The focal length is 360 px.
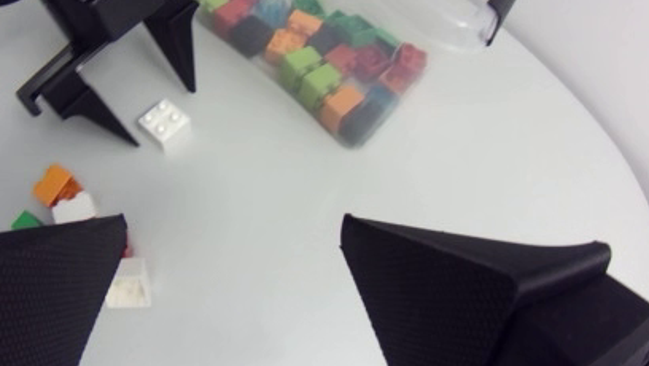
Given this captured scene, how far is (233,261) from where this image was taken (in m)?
0.260

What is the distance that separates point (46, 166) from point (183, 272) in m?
0.153

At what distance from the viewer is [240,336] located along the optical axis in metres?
0.240

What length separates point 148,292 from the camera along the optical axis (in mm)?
220

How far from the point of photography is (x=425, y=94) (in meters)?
0.387

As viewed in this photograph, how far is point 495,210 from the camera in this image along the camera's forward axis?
347 millimetres

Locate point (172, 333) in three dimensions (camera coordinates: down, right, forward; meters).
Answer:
(0.111, -0.101, 0.226)

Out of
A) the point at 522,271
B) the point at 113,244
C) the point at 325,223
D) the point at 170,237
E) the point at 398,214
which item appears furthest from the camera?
the point at 398,214

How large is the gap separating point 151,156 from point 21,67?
19.7 cm

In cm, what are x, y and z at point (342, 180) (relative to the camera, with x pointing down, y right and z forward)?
(-0.2, 1.6, 31.4)

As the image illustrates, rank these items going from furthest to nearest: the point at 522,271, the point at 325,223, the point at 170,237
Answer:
the point at 325,223, the point at 170,237, the point at 522,271

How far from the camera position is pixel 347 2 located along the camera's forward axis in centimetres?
20.5

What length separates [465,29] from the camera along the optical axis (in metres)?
0.164

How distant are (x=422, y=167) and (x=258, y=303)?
194 millimetres

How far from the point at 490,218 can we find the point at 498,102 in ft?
0.538

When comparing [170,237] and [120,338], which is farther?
[170,237]

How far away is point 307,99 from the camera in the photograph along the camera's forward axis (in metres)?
0.319

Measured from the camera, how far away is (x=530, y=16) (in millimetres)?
482

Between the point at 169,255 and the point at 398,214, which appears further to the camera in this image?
the point at 398,214

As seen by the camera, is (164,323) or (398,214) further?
(398,214)

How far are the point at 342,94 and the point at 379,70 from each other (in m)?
0.052

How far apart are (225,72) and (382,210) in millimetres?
197

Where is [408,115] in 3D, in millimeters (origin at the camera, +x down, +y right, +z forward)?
(-67, 89, 367)
